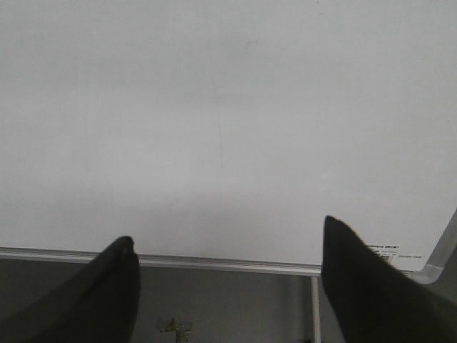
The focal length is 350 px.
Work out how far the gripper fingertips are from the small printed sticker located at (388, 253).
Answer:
32.2cm.
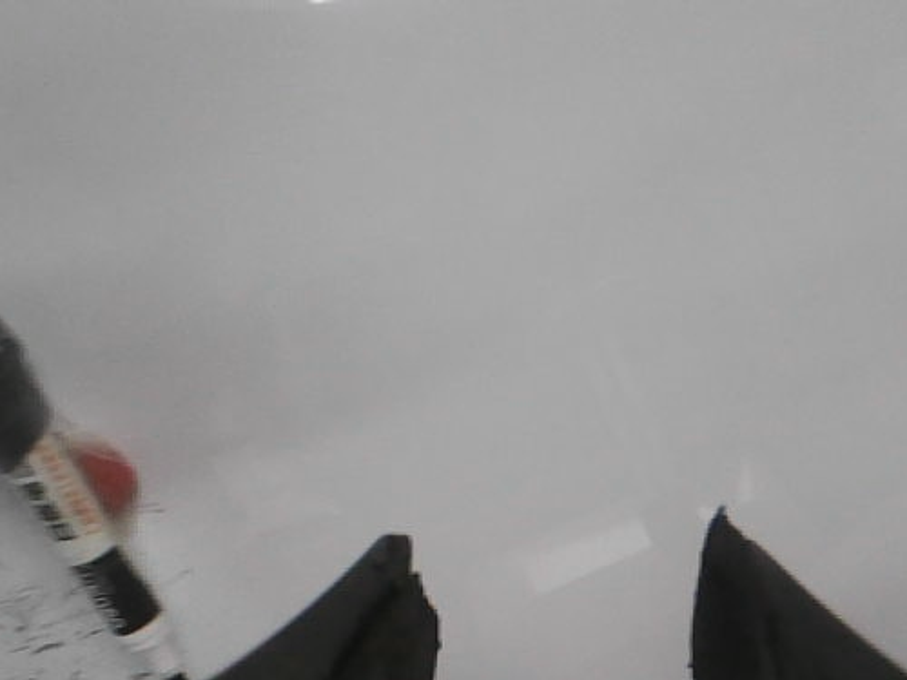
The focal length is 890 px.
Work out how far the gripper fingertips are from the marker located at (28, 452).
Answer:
19.8cm.
